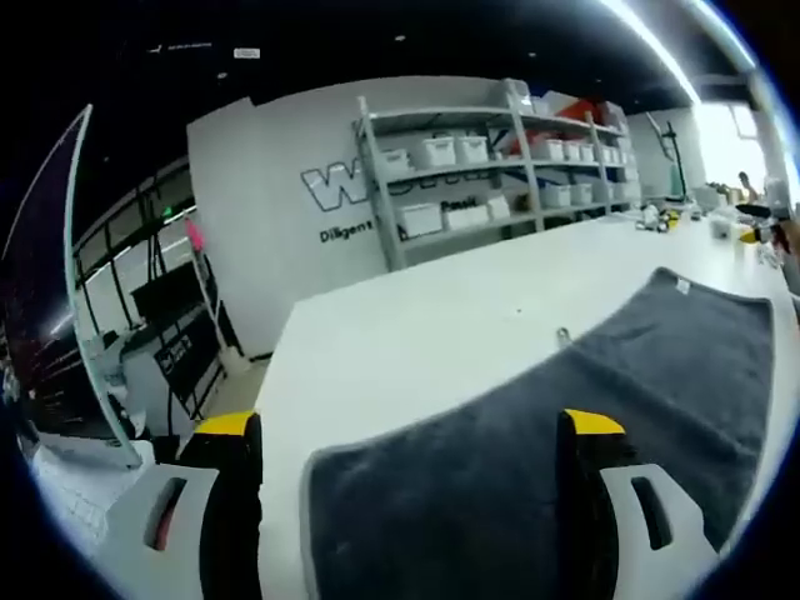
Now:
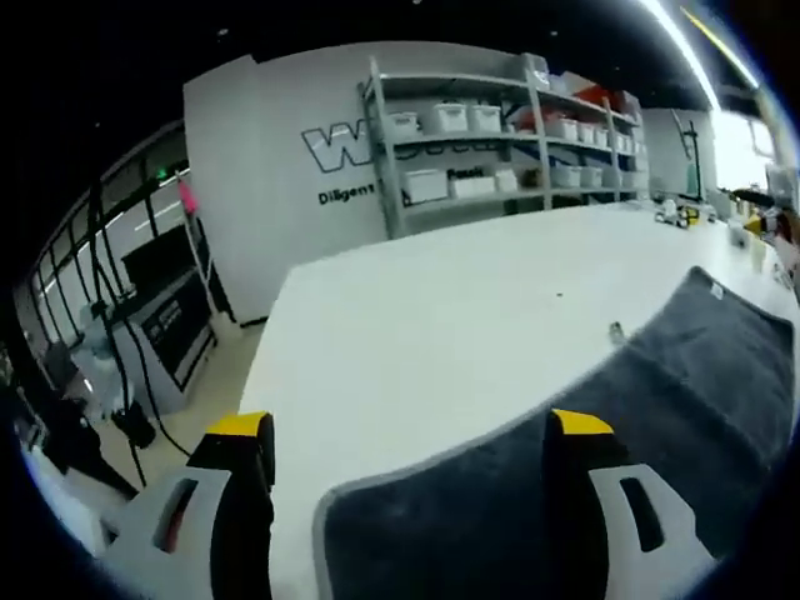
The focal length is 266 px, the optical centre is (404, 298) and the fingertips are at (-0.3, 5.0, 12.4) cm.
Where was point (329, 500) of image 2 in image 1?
[314, 459]
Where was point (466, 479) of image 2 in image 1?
[417, 446]
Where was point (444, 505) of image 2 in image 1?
[397, 465]
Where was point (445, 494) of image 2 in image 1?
[397, 455]
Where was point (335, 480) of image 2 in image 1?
[317, 447]
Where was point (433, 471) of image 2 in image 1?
[388, 440]
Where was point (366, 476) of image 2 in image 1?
[341, 444]
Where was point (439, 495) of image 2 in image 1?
[393, 458]
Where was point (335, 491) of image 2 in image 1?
[319, 452]
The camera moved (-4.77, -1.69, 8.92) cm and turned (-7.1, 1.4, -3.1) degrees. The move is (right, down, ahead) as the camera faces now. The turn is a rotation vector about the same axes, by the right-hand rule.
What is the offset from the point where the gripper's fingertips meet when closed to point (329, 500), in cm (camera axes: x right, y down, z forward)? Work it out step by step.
In image 1: (314, 459)
Lens distortion: too large to triangulate
Depth ≈ 14.5 cm
Right of the camera ≈ -5.4 cm
Down from the camera ≈ 14.6 cm
From the fingertips = (right, down, depth) - fingertips = (-5.4, 14.6, 14.5) - (-0.3, 5.0, 12.4) = (-5.1, 9.6, 2.1) cm
Would the fingertips close on that exact spot? no
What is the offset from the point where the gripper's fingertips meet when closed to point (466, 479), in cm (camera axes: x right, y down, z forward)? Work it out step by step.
In image 1: (417, 446)
Lens distortion: too large to triangulate
Depth ≈ 15.4 cm
Right of the camera ≈ 4.5 cm
Down from the camera ≈ 13.0 cm
From the fingertips = (right, down, depth) - fingertips = (4.5, 13.0, 15.4) - (-0.3, 5.0, 12.4) = (4.8, 8.0, 3.0) cm
Would the fingertips close on that exact spot? no
